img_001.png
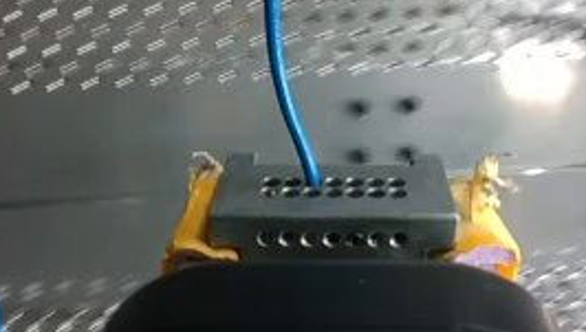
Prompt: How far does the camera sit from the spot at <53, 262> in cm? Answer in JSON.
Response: {"answer_cm": 42.3}

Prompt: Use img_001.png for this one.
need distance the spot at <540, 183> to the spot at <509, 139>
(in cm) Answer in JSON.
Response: {"answer_cm": 3.7}

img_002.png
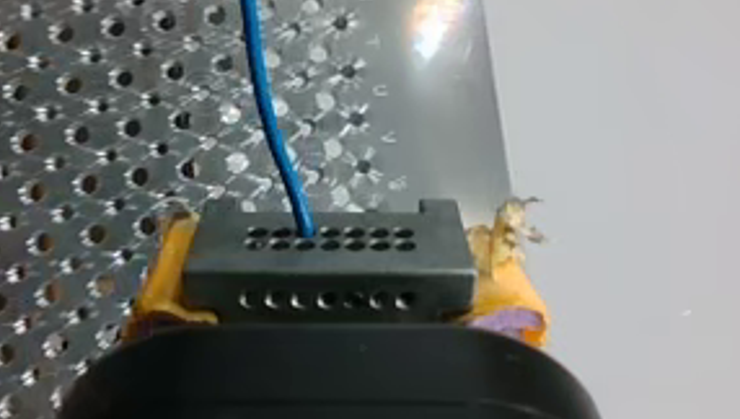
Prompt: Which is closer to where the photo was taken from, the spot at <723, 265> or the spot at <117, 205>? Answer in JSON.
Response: {"answer": "spot at <117, 205>"}

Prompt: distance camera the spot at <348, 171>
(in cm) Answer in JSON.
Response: {"answer_cm": 33.5}

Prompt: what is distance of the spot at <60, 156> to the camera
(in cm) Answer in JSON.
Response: {"answer_cm": 30.5}

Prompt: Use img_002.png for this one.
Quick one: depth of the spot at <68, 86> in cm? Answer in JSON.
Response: {"answer_cm": 31.2}

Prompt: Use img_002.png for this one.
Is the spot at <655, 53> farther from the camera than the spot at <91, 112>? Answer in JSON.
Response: {"answer": true}

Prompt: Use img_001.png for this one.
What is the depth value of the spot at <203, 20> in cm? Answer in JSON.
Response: {"answer_cm": 41.0}

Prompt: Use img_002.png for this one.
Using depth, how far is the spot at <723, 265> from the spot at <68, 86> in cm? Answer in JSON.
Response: {"answer_cm": 31.3}

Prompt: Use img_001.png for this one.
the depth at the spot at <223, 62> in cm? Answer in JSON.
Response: {"answer_cm": 40.6}

